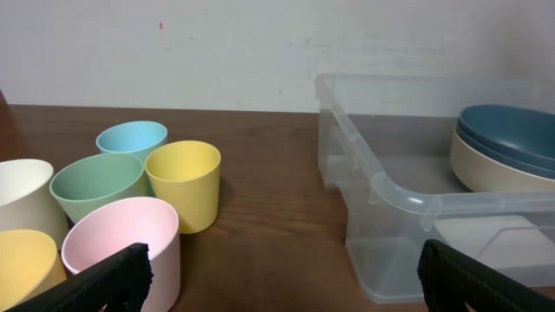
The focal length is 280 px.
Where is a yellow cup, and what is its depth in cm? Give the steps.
Location: (182, 165)
Endpoints: (175, 142), (207, 226)
Span in pixels = √((207 − 175)² + (226 − 142)²) = 90 px
Real span ≈ 10.2 cm
Depth = focal length × real span ÷ span in pixels = 280 × 10.2 ÷ 90 = 31.7 cm
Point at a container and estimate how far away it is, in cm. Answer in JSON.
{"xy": [390, 113], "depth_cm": 41.2}
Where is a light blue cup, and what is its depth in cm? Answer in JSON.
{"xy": [133, 138], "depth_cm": 35.8}
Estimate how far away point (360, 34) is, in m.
0.521
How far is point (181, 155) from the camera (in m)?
0.328
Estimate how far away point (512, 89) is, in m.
0.406
